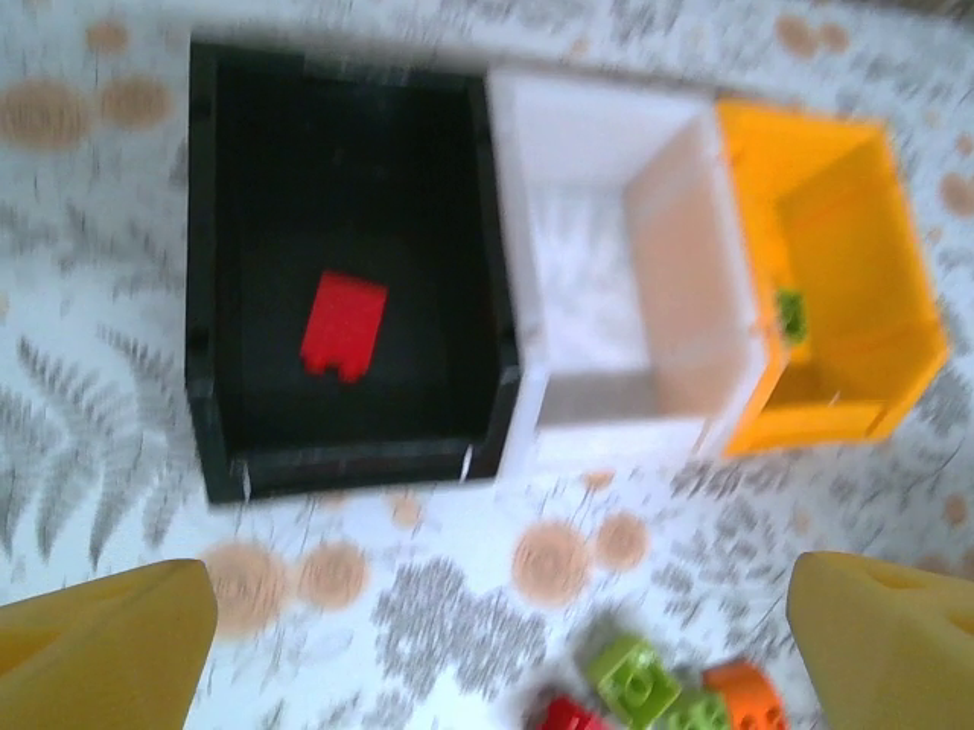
### Getting the green brick at (627, 676) to the black bin at (346, 168) means moving it which way on screen, right or left?
left

### Toward which side of the frame must the green brick at (627, 676) be moved to get to the red lego at (346, 312)? Say left or right.
left

### Should the gripper move down or up in the image if it needs to back off from the black bin at (346, 168)?
down

### Which way does the red lego at (346, 312) have to go in the picture to reach the black bin at (346, 168)? Up or down?
up

